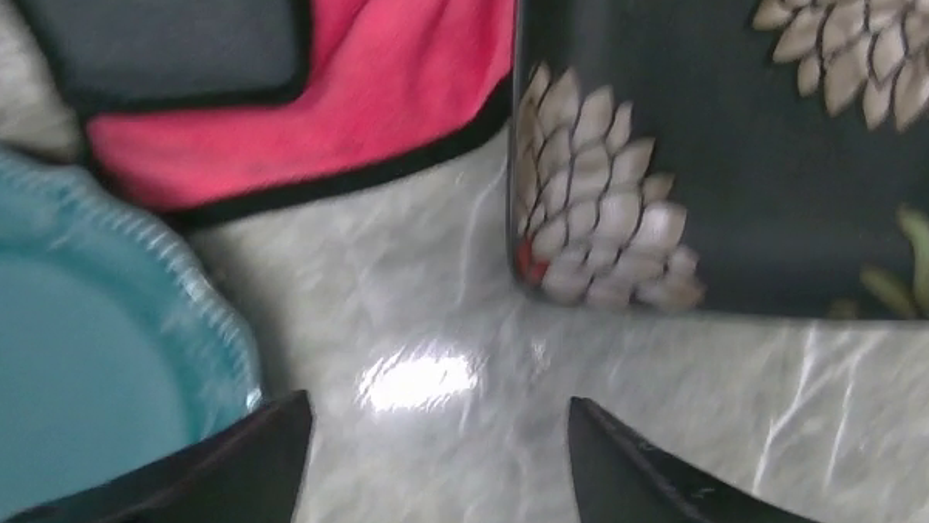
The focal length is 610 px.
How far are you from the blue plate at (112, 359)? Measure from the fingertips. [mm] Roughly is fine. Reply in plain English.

159 mm in a straight line.

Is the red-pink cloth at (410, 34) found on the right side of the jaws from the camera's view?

no

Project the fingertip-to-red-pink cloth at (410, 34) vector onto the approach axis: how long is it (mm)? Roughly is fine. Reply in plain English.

About 136 mm.

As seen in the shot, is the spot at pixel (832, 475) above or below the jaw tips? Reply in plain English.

The spot at pixel (832, 475) appears below the jaw tips in the shot.

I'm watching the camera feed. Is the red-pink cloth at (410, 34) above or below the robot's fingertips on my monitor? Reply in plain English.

The red-pink cloth at (410, 34) appears above the robot's fingertips in the frame.

